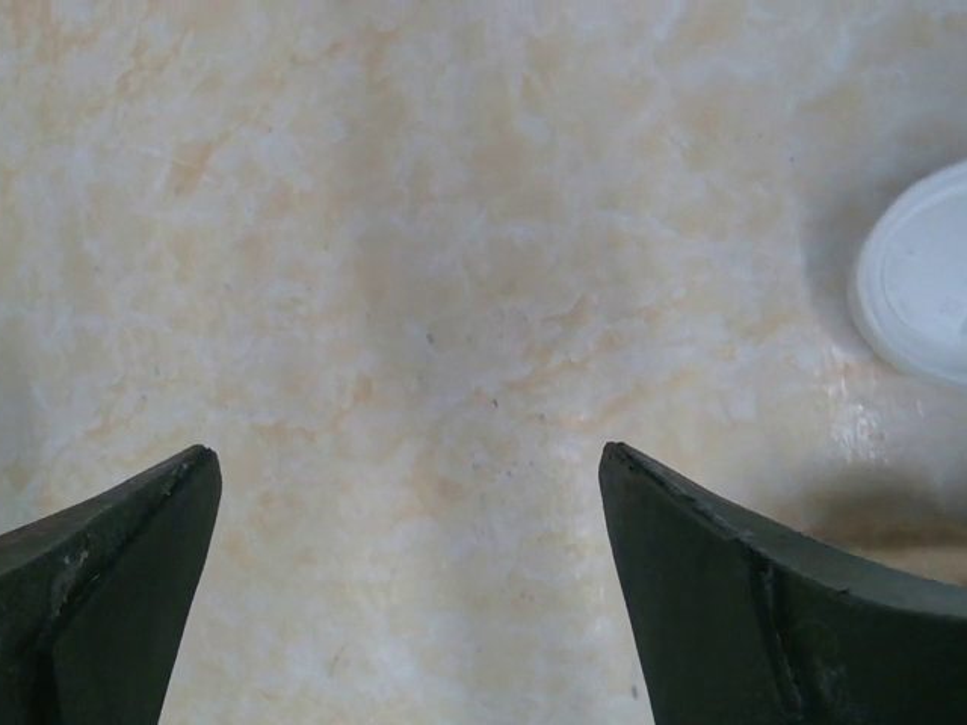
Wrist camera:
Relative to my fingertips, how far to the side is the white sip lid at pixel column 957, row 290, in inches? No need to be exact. right: 9
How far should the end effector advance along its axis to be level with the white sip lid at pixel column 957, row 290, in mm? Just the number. 115
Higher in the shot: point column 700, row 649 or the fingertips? the fingertips
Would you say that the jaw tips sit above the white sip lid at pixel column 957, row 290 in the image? no
